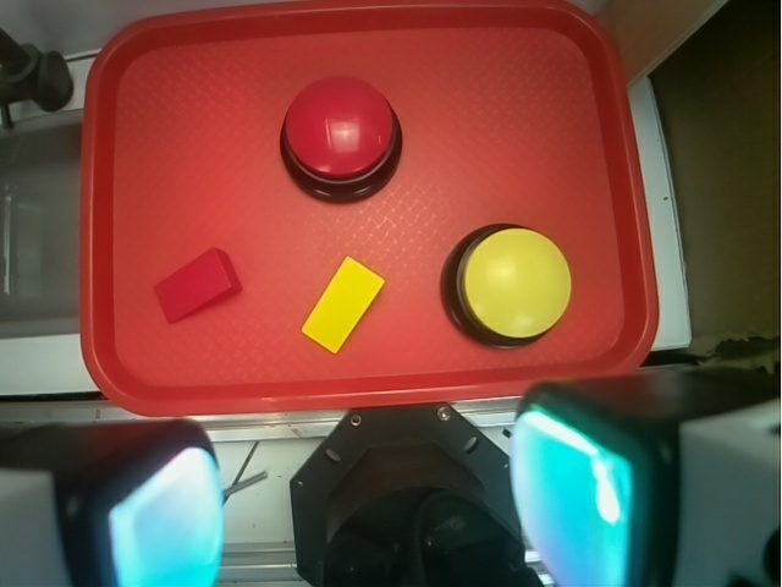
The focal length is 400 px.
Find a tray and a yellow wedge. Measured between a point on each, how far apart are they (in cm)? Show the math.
Tray: at (133, 146), depth ≈ 29.0 cm
Yellow wedge: at (343, 302), depth ≈ 27.0 cm
Gap in the image plane ≈ 19.7 cm
Depth gap = 29.0 - 27.0 = 2.0 cm
Distance = sqrt(gap in the image plane^2 + depth gap^2) = sqrt(19.7^2 + 2.0^2) = 19.8 cm
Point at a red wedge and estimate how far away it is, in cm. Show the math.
Position in the image: (197, 284)
Opposite edges: (186, 264), (207, 307)
Span in the image = sqrt((207 - 186)^2 + (307 - 264)^2) = 48 px
True span ≈ 3.3 cm
Depth = focal length * true span / span in the image = 400 * 3.3 / 48 = 27.5 cm
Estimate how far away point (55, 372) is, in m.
0.289
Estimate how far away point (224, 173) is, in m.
0.290
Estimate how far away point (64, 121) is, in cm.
29.6
